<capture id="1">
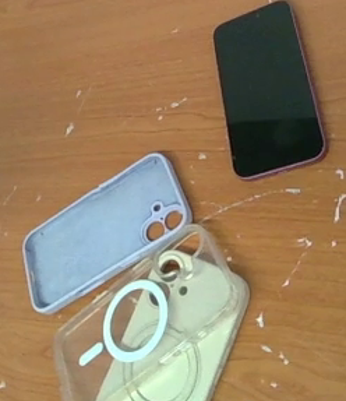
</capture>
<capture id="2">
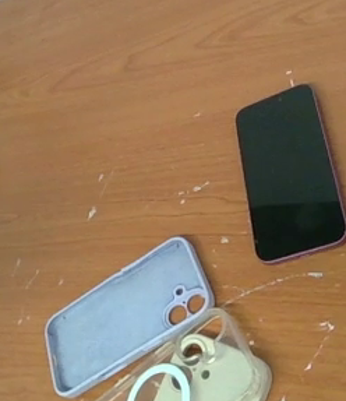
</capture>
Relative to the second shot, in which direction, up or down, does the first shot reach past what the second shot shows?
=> down
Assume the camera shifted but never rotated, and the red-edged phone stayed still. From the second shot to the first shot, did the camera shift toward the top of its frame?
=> no
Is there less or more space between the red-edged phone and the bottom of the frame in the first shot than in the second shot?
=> more
